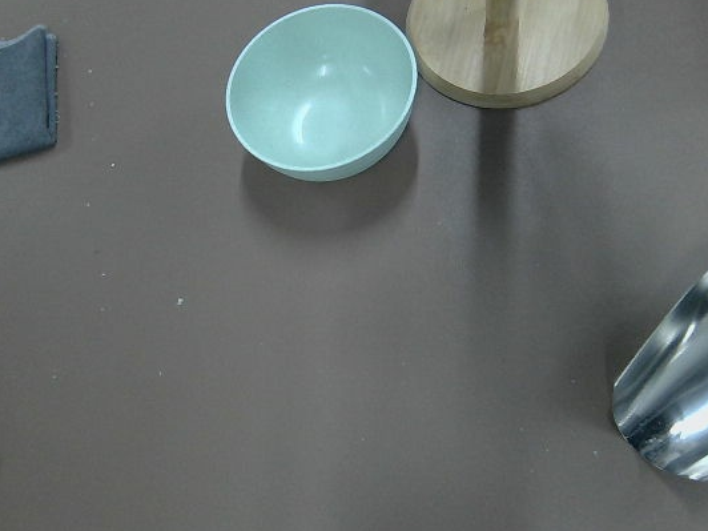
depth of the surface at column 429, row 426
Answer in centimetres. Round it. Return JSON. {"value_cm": 39}
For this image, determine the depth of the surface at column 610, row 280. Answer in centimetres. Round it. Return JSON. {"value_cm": 39}
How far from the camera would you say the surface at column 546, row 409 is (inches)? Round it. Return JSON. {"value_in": 15}
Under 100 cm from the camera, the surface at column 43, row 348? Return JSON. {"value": true}
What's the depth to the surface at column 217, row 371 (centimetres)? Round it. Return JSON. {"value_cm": 43}
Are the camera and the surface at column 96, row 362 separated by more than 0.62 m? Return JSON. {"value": false}
